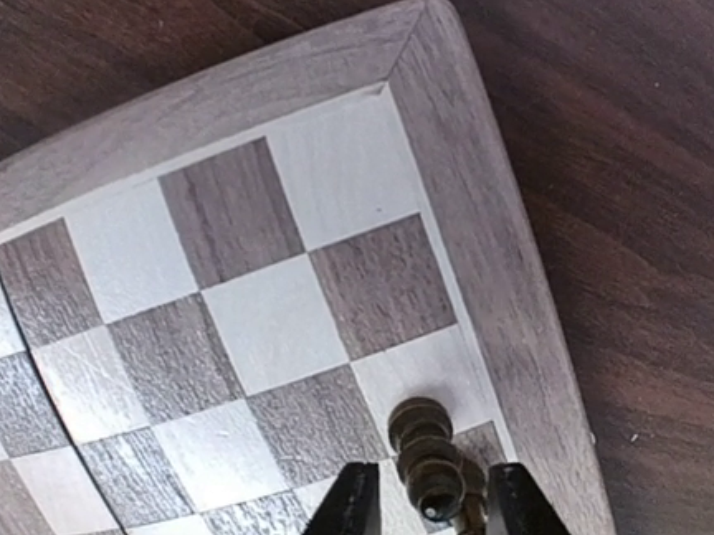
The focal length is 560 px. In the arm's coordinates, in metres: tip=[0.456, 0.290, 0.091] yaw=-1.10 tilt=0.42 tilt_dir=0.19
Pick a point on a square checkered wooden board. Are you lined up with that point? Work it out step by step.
Square checkered wooden board: at (230, 311)
Going straight down, the gripper lands at: (410, 399)
Gap right in the image ~ -0.046 m
Gap up in the image ~ 0.024 m
Image right, in the arm's axes = (cos(yaw), sin(yaw)) = (cos(-1.10), sin(-1.10)) = (0.454, -0.891)
Image up, in the arm's axes = (-sin(yaw), cos(yaw)) = (0.891, 0.454)
Move = gap right * image right + gap up * image up = -0.046 * (0.454, -0.891) + 0.024 * (0.891, 0.454) = (0.001, 0.052) m
Target = tip + move = (0.456, 0.290) + (0.001, 0.052) = (0.457, 0.342) m
Length of the move = sqrt(0.001**2 + 0.052**2) = 0.052 m
Lined up (within 0.02 m)? 0.052 >= 0.02, so no
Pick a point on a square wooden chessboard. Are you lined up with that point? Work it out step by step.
Square wooden chessboard: at (172, 314)
Going straight down, the gripper lands at: (410, 399)
Gap right in the image ~ -0.061 m
Gap up in the image ~ 0.023 m
Image right, in the arm's axes = (cos(yaw), sin(yaw)) = (cos(-1.10), sin(-1.10)) = (0.454, -0.891)
Image up, in the arm's axes = (-sin(yaw), cos(yaw)) = (0.891, 0.454)
Move = gap right * image right + gap up * image up = -0.061 * (0.454, -0.891) + 0.023 * (0.891, 0.454) = (-0.007, 0.065) m
Target = tip + move = (0.456, 0.290) + (-0.007, 0.065) = (0.449, 0.355) m
Length of the move = sqrt((-0.007)**2 + 0.065**2) = 0.065 m
Lined up (within 0.02 m)? 0.065 >= 0.02, so no
